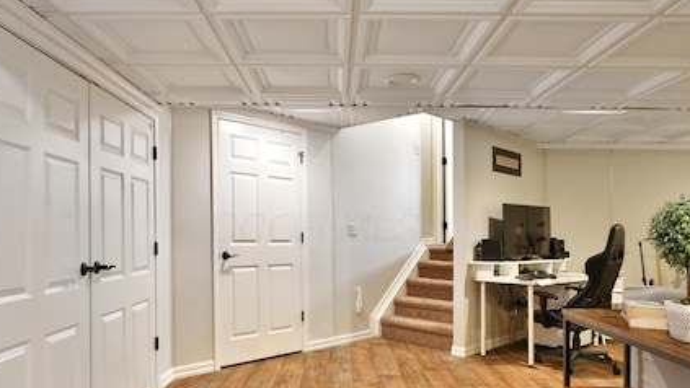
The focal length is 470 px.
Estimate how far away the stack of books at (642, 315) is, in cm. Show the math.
Opposite edges: (622, 313), (666, 315)
True span ≈ 19.2 cm
Span in pixels = √((666 - 622)² + (315 - 313)²) = 44 px
Depth = focal length · true span / span in pixels = 470 · 19.2 / 44 = 205.1 cm
